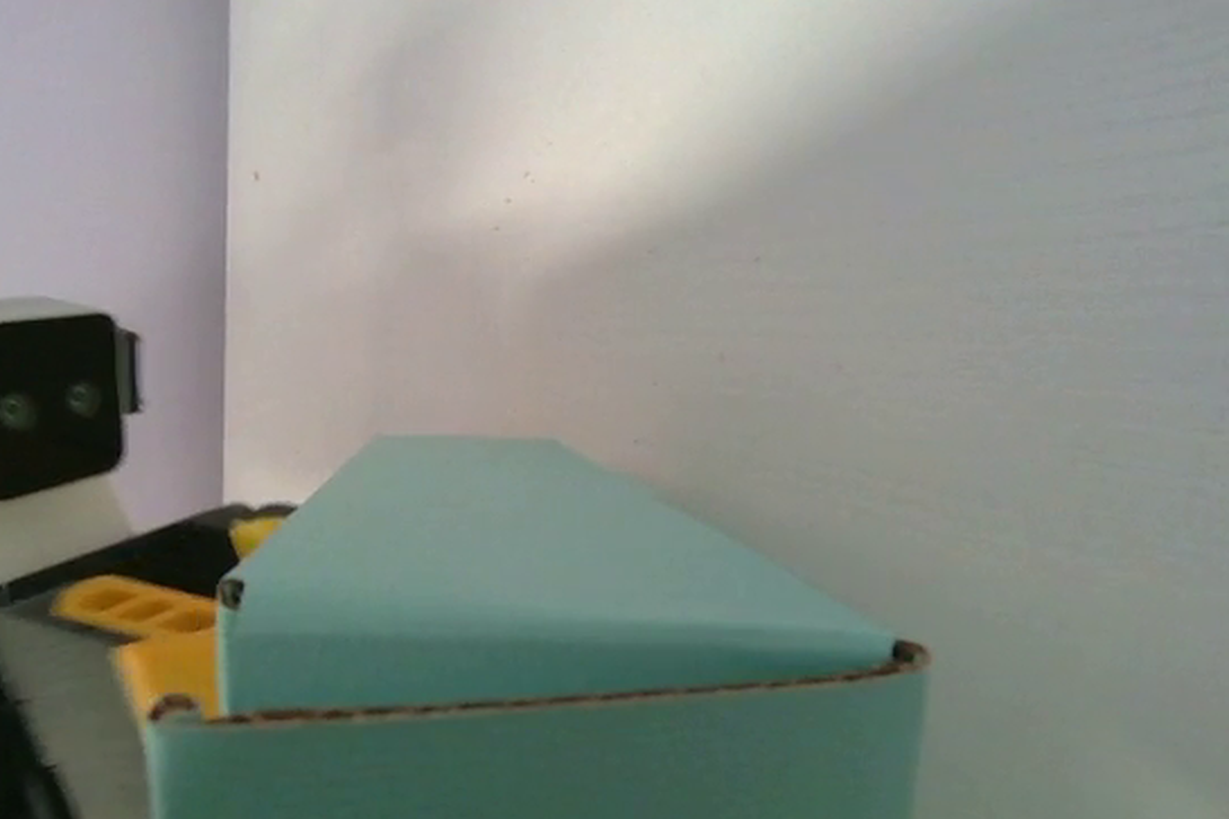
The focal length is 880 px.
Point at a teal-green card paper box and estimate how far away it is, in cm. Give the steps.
Position in the image: (544, 790)
Edges: (149, 754), (916, 754)
Size in pixels = 916 − 149 = 767 px
Actual size ≈ 4.4 cm
Distance = focal length × actual size ÷ size in pixels = 880 × 4.4 ÷ 767 = 5.0 cm
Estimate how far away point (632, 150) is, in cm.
18.8
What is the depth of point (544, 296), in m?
0.223
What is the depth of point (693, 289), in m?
0.173
